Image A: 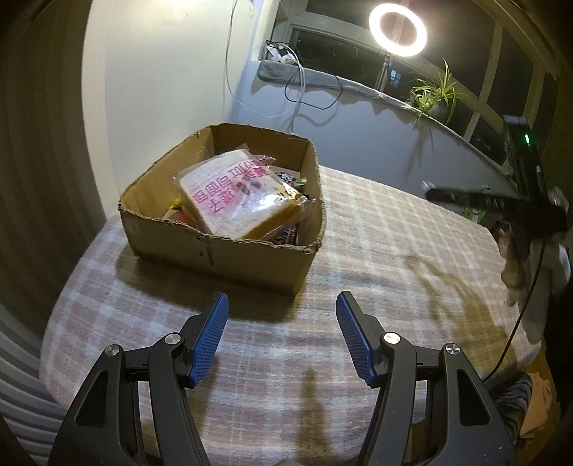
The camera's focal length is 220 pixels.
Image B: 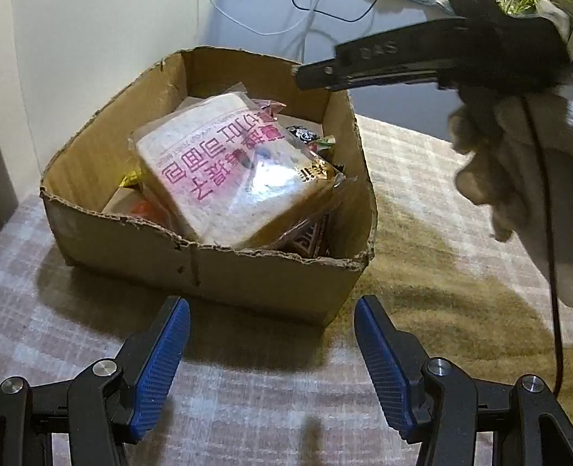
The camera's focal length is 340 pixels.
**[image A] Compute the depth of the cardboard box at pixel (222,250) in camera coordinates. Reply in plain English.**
Roughly 149 mm.

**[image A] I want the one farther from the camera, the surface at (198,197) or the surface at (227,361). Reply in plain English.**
The more distant is the surface at (198,197).

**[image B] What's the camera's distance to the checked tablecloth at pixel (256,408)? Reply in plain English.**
The checked tablecloth at pixel (256,408) sits about 147 mm away.

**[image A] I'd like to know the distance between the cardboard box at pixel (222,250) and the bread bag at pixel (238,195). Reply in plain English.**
roughly 59 mm

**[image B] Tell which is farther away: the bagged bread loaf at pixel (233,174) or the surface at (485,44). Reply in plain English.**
Probably the bagged bread loaf at pixel (233,174).

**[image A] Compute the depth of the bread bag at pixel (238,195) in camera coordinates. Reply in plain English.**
187 mm from the camera.

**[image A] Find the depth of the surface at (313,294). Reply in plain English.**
197 mm, roughly.

